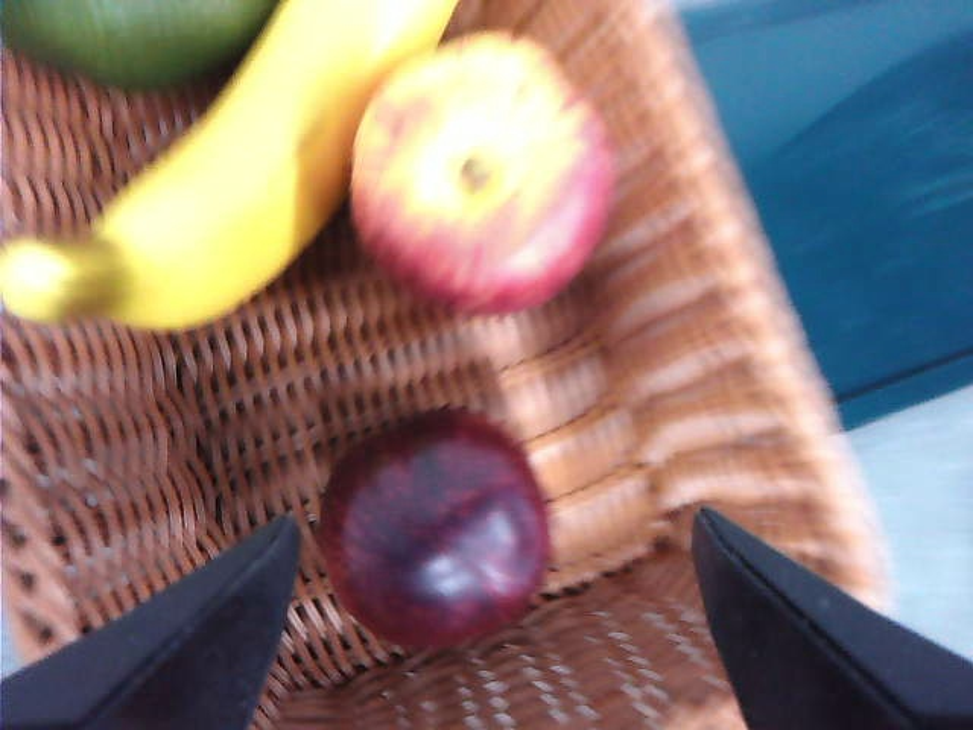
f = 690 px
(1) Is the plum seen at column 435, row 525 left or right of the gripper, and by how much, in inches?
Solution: 0.6 in left
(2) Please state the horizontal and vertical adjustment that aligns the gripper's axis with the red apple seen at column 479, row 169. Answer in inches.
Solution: 0.2 in left, then 2.3 in up
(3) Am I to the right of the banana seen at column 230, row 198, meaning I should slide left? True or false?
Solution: true
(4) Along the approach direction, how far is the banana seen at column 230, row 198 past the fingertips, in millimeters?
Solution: 67 mm
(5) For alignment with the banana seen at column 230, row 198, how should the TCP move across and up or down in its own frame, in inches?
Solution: 2.6 in left, then 2.0 in up
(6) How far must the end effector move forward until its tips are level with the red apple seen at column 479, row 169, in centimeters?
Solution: 6.4 cm
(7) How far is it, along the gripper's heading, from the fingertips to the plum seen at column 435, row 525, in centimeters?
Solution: 2.7 cm
